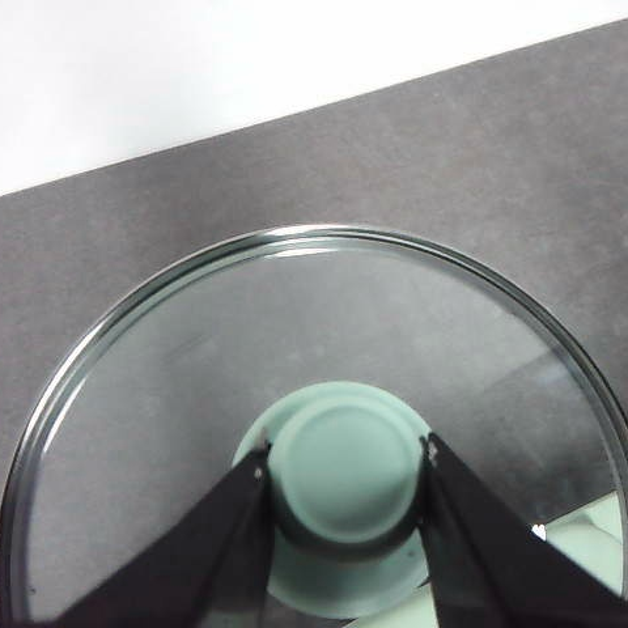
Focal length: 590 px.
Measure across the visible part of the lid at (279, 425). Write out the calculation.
Physical span ≈ 14.8 cm
Edge pixels: (28, 425), (626, 425)
Span in pixels = 626 − 28 = 598 px
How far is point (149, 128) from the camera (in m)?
0.461
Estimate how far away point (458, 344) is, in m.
0.412
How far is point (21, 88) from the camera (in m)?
0.386
